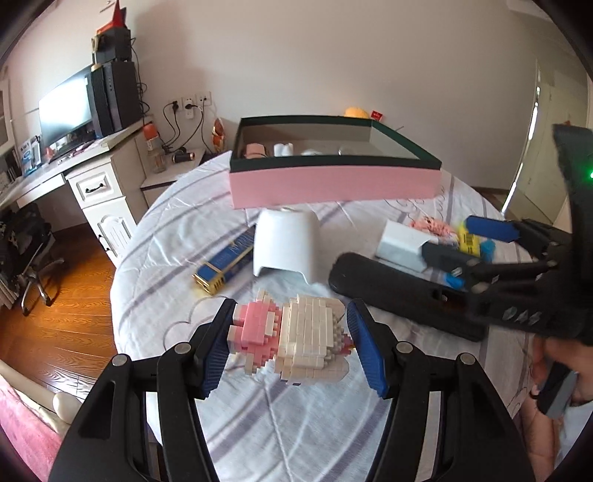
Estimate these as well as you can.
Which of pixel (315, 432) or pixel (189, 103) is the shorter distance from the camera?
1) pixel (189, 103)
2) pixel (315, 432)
2
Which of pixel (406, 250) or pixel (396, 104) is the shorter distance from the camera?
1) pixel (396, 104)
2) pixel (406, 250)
2
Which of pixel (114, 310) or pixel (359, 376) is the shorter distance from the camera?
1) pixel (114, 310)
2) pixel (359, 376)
2
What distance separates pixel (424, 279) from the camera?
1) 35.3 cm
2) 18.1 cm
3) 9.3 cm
2
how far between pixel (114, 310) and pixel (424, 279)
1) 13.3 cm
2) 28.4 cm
2
